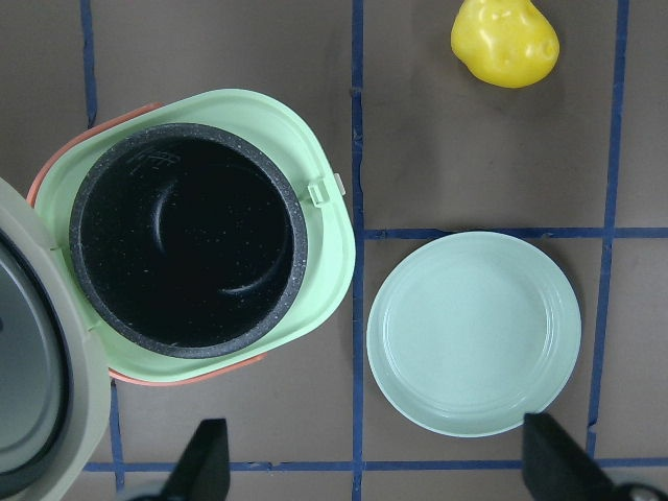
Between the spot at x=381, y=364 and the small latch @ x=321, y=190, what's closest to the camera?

The small latch @ x=321, y=190

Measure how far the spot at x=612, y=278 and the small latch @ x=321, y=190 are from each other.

0.334 metres

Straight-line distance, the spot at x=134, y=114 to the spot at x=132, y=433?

0.345 metres

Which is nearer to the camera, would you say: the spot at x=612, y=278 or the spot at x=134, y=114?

The spot at x=134, y=114

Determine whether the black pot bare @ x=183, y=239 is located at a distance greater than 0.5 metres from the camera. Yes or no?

No

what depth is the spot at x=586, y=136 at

0.447 metres

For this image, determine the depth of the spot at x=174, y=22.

0.433 metres

